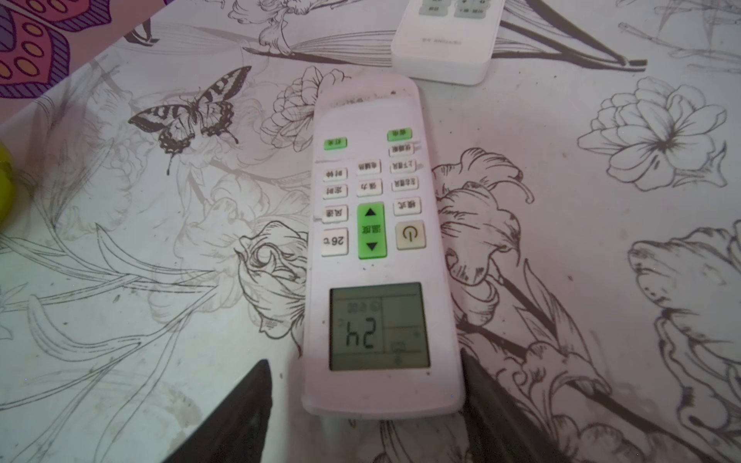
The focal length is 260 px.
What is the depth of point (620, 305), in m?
0.099
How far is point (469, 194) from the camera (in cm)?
12.5
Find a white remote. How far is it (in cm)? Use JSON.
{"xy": [382, 355], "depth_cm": 8.9}
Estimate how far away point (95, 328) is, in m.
0.127
